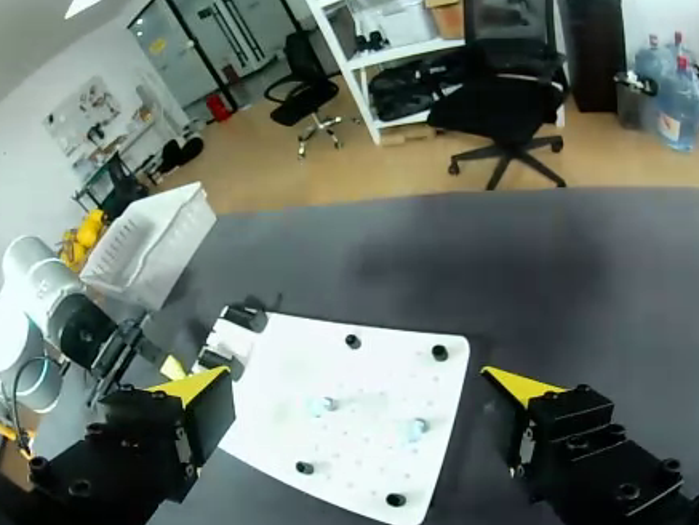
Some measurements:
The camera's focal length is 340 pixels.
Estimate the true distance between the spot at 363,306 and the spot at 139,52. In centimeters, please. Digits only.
551.7

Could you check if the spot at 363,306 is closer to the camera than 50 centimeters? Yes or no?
Yes.

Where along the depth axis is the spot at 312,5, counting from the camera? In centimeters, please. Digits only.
142.9

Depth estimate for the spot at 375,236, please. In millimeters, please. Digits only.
395

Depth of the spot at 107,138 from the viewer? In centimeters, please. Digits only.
344.0

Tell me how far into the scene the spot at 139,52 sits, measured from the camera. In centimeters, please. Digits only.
358.4

